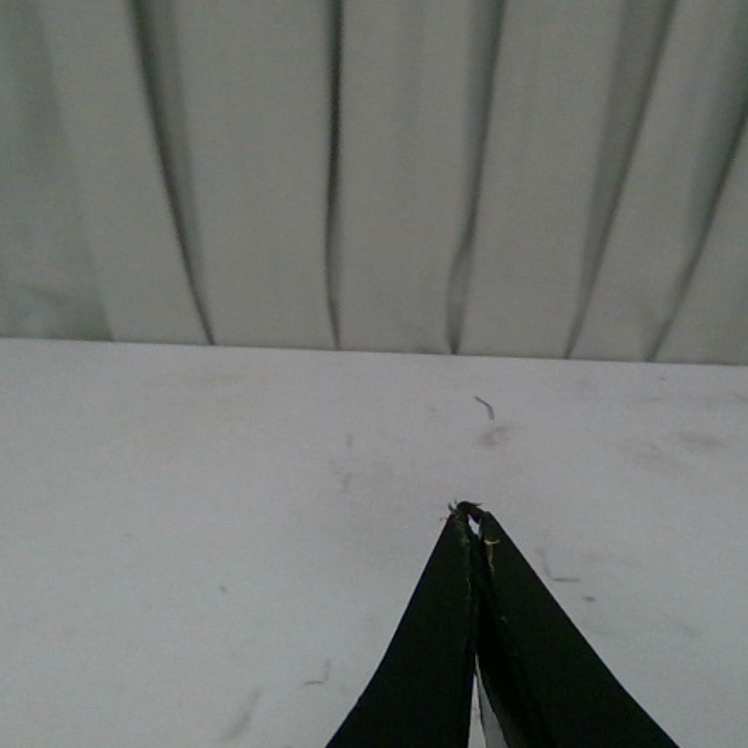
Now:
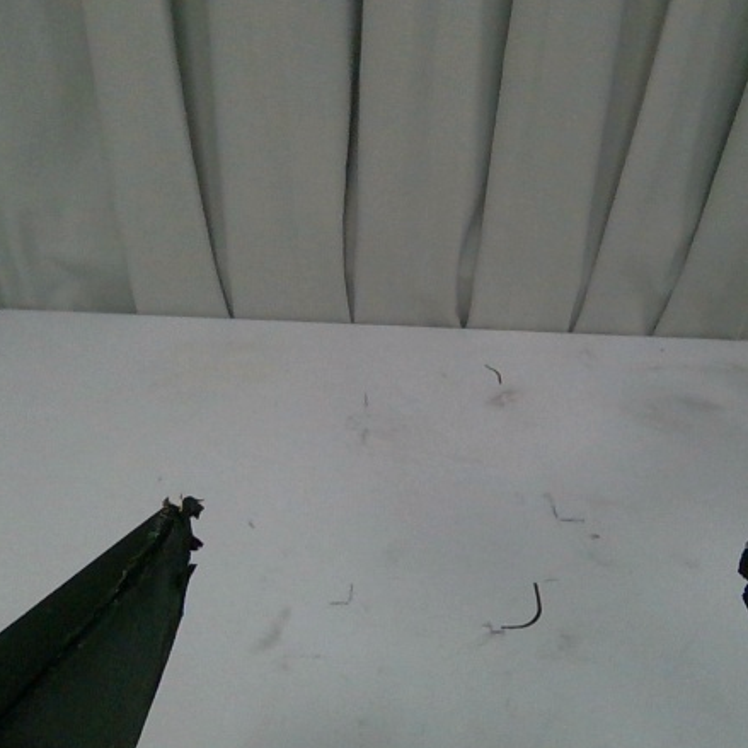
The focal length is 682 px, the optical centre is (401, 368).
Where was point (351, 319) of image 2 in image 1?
[337, 346]
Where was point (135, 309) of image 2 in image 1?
[110, 336]
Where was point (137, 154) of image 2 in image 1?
[104, 178]
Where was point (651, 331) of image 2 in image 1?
[651, 357]
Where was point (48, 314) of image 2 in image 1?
[19, 340]
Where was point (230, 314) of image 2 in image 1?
[210, 340]
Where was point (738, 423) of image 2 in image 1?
[742, 462]
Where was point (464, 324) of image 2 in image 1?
[455, 351]
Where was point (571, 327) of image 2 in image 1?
[567, 354]
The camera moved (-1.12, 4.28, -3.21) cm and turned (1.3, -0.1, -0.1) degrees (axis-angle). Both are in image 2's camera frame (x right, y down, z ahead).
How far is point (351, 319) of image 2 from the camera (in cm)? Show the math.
In image 1: (337, 346)
Lens distortion: small
Without the rotation = (337, 346) rotated by (-1.3, 0.1, 0.1) degrees = (338, 361)
Shift in y = 361 − 319 = 42 px
Pixels from centre = 361 − 368 = -7 px
Depth = (focal length × move down − pixels from centre × move ahead) ÷ shift = (682 × 4.28 − (-7) × (-3.21)) ÷ 42 = (2918.96 − 22.47) ÷ 42 = 2896.49 ÷ 42 = 69.0 cm
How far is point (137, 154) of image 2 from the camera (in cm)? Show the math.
In image 1: (104, 178)
Lens distortion: small
Without the rotation = (104, 178) rotated by (-1.3, 0.1, 0.1) degrees = (108, 194)
Shift in y = 194 − 154 = 40 px
Pixels from centre = 194 − 368 = -174 px
Depth = (focal length × move down − pixels from centre × move ahead) ÷ shift = (682 × 4.28 − (-174) × (-3.21)) ÷ 40 = (2918.96 − 558.54) ÷ 40 = 2360.42 ÷ 40 = 59.0 cm
